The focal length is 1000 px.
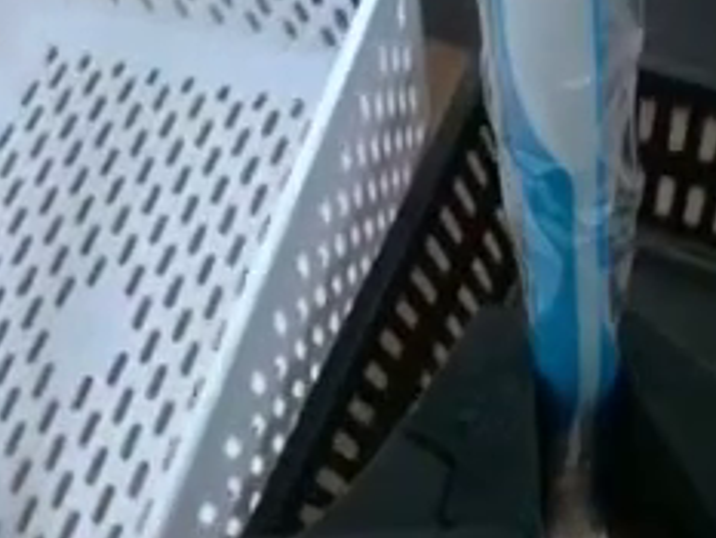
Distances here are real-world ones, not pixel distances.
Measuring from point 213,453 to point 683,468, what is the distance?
9.5 cm

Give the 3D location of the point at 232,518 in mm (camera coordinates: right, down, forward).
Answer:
(-20, 40, 168)

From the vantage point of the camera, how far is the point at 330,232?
0.177 m

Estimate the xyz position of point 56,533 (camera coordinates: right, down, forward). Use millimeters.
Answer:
(-65, 58, 235)

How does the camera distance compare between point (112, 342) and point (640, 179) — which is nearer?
point (640, 179)

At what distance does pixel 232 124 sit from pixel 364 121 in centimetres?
9.3

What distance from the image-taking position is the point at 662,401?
8.1 centimetres

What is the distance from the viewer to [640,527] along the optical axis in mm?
81

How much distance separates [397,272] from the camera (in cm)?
18.6

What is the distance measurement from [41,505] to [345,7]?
13.4 centimetres

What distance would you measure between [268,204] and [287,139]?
0.73 inches

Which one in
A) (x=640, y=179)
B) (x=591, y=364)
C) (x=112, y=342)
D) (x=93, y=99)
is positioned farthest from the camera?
(x=93, y=99)

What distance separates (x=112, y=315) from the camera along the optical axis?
25.2 cm

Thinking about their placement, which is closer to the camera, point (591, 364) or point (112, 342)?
point (591, 364)

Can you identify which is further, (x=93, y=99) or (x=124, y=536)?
(x=93, y=99)

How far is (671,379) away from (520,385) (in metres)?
0.013

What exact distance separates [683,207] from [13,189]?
0.563 ft

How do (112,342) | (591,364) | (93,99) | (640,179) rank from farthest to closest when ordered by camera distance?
(93,99) → (112,342) → (640,179) → (591,364)

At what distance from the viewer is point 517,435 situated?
7.6 cm

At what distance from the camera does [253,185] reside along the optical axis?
10.12 inches

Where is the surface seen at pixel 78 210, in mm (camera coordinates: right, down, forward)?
(-71, -16, 265)

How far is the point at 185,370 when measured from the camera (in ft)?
0.794

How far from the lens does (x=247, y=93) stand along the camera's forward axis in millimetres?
268
